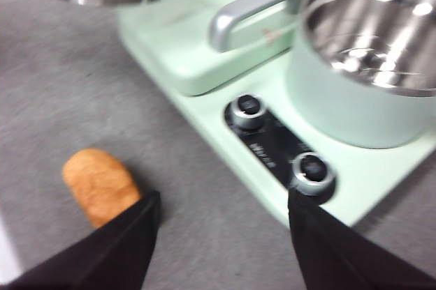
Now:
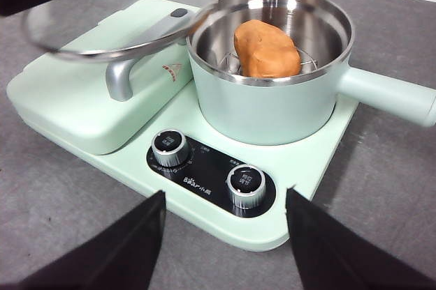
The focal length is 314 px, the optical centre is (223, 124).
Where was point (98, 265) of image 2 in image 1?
on the gripper
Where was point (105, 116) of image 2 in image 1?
[199, 61]
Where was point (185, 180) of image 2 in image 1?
[253, 145]
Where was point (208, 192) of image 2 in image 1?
[272, 164]
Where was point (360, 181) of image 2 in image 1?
[417, 208]
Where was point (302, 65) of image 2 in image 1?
[405, 75]
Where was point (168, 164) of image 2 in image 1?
[241, 125]
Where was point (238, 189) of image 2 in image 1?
[303, 174]
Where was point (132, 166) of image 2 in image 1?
[207, 114]
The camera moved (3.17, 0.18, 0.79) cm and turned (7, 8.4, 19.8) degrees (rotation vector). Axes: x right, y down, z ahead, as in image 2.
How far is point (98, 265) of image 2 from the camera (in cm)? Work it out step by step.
In image 1: it moves with the camera, so can't triangulate
Depth by eye ≈ 7.3 cm
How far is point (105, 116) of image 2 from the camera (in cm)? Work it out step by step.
In image 1: (199, 61)
Lens distortion: small
With the camera's turn undone = (199, 61) rotated by (-7, -8.4, -19.8) degrees = (140, 118)
Parallax in x = 140 - 105 = 35 px
Pixels from centre = 140 - 223 = -83 px
Depth = (focal length · move right - pixels from centre · move ahead) / parallax = (314 · 3.17 - (-83) · 0.79) / 35 = (995.38 - (-65.57)) / 35 = 1060.95 / 35 = 30.3 cm
